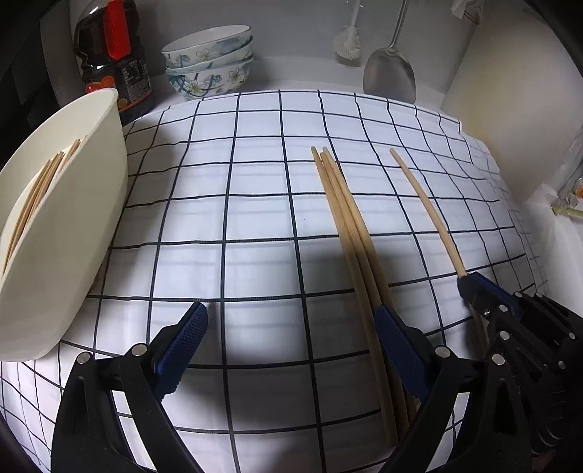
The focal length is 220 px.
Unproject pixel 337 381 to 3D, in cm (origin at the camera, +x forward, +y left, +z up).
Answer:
(10.4, -2.5, -7.6)

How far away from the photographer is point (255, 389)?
0.099 m

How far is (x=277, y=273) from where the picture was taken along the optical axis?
0.440ft

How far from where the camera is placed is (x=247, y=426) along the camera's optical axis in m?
0.087

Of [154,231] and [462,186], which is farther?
[462,186]

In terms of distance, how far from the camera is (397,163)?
20.1 centimetres

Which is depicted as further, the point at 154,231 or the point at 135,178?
the point at 135,178

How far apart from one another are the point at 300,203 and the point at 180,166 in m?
0.111

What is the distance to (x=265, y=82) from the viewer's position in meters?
0.288

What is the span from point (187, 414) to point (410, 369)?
113mm

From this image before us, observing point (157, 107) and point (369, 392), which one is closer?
point (369, 392)

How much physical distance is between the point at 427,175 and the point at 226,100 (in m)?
0.233

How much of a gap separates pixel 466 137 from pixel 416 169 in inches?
7.08

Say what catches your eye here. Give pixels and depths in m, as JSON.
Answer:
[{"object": "checked cloth", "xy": [255, 204], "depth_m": 0.158}]

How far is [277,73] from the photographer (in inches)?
11.25

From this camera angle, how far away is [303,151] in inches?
7.60

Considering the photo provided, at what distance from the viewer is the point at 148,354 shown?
63mm

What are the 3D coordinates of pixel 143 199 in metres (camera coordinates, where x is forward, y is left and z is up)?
(0.152, 0.122, 0.036)
